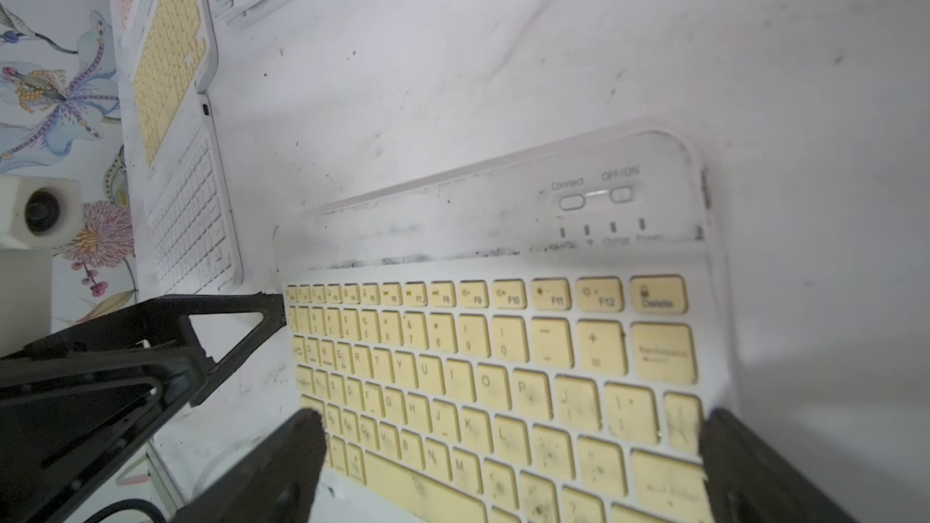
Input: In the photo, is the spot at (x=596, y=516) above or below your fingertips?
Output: below
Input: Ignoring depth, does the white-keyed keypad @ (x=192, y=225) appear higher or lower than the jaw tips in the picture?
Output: higher
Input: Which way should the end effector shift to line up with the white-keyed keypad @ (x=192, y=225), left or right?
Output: left
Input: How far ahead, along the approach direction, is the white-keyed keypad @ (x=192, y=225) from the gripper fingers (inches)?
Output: 9.8 inches
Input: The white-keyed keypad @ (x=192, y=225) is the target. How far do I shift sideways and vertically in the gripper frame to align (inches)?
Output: 11.5 inches left, 3.1 inches down
